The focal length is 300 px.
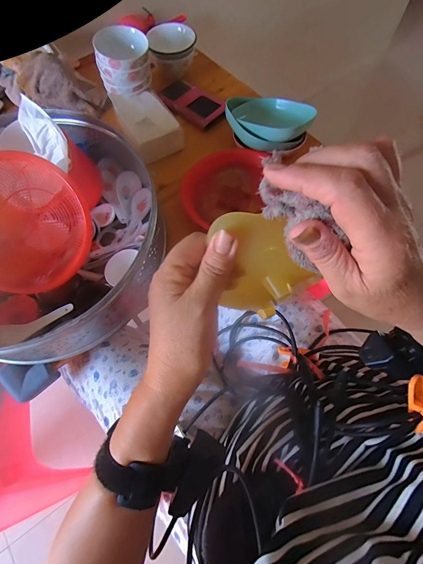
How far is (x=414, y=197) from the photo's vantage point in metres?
1.579

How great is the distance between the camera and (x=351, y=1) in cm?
146.7

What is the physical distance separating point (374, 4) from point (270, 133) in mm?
1541

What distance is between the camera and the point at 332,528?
24.2cm

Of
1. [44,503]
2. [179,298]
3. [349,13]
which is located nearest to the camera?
[179,298]

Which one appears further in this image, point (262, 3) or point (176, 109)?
point (262, 3)

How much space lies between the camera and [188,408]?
16.87 inches

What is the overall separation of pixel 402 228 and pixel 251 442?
297mm

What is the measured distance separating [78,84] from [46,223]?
1.347ft

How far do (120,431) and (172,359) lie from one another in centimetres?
7.7

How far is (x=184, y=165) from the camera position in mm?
622

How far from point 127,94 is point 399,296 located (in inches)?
24.62

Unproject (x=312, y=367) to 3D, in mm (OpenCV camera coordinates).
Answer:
(132, 112, 400)

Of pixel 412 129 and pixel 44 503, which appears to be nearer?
pixel 44 503

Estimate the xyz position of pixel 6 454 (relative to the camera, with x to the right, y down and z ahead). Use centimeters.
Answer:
(-35.2, 29.7, 52.3)

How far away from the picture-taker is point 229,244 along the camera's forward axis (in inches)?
8.66

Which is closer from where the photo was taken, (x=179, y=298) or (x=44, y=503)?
(x=179, y=298)

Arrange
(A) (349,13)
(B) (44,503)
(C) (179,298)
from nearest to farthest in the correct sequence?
(C) (179,298)
(B) (44,503)
(A) (349,13)

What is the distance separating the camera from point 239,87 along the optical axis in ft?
2.246

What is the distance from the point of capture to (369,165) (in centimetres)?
17.0

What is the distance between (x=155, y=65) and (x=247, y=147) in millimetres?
334

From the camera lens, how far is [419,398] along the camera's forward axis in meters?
0.275

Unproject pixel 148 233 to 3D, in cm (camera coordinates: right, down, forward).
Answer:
(-8.6, -6.6, 41.6)
